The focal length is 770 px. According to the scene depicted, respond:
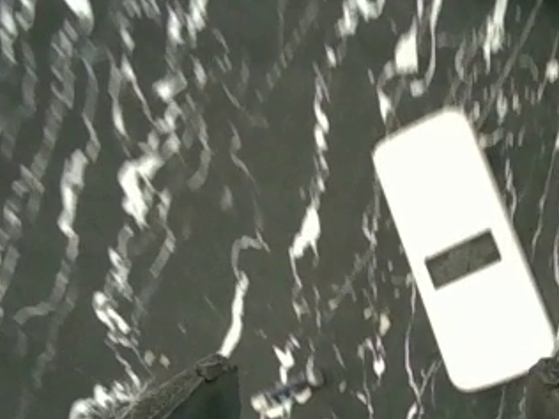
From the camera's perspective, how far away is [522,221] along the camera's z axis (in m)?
0.36

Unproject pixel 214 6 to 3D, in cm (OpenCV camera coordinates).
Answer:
(-3.6, -12.1, 48.6)

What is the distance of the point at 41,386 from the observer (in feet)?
1.69

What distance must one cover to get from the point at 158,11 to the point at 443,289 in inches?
10.39

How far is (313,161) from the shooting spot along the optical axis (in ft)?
1.42

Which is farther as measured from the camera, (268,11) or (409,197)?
(268,11)

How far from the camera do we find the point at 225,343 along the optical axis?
1.461ft

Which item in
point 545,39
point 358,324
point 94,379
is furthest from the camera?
point 94,379

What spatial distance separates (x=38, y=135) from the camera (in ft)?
1.80

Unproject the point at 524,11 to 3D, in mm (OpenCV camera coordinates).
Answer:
(124, -100, 382)

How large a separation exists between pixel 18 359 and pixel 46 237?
0.269 feet

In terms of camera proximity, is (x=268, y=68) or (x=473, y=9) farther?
(x=268, y=68)

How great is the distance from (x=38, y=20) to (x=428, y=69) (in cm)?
29.0

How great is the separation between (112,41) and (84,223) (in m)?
0.12

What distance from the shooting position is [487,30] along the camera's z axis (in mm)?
391

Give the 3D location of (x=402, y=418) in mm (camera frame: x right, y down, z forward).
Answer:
(63, 107, 381)

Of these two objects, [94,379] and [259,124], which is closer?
[259,124]

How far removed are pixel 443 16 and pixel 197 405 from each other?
326 millimetres

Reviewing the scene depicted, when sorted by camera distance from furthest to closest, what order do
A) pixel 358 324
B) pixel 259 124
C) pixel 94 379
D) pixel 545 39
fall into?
pixel 94 379 → pixel 259 124 → pixel 358 324 → pixel 545 39

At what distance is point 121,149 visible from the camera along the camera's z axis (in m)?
0.51

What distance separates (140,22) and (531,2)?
0.819 feet

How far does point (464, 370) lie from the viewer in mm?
352

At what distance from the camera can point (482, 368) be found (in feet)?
1.14
